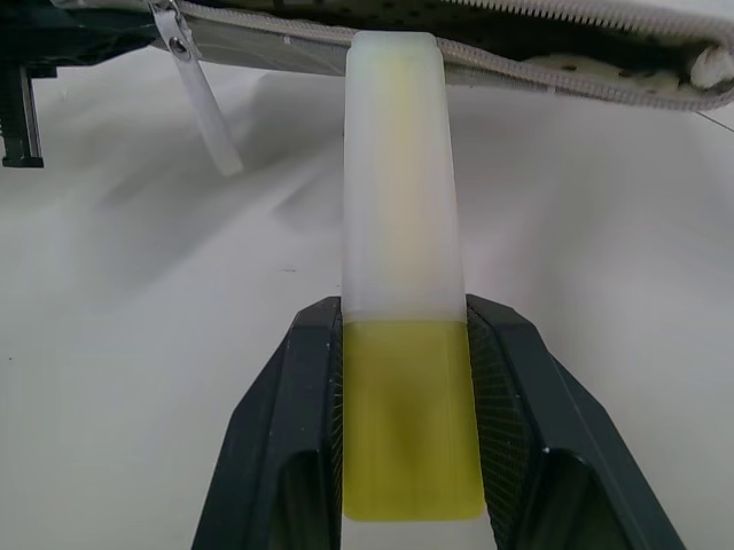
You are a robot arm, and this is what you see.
Give me the depth of the point at (x=553, y=385).

Roughly 0.064 m.

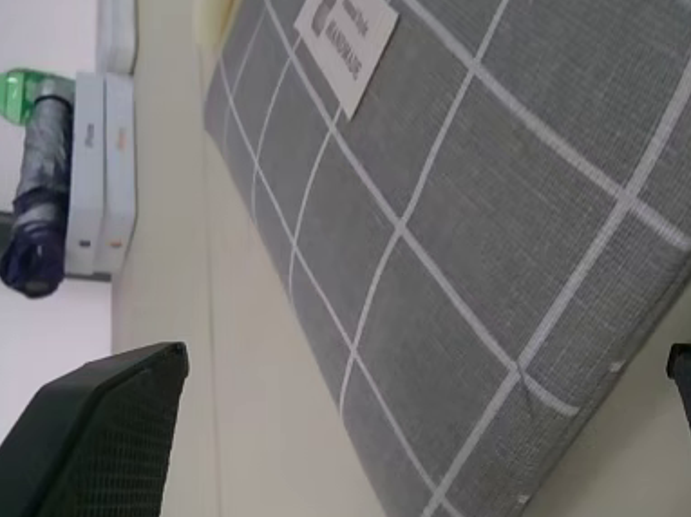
Give me the depth of the pouch at (x=511, y=232).

Roughly 0.121 m.

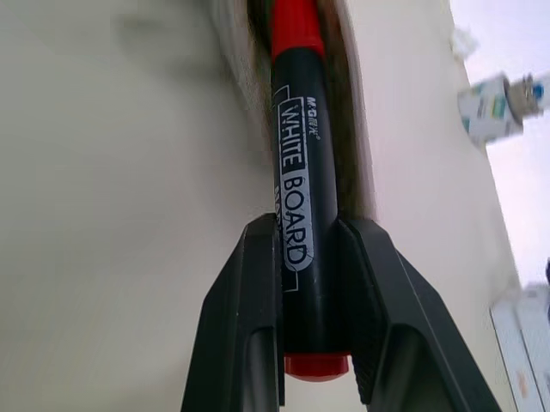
Give me the depth of the red marker at (x=296, y=196).

Roughly 0.091 m.

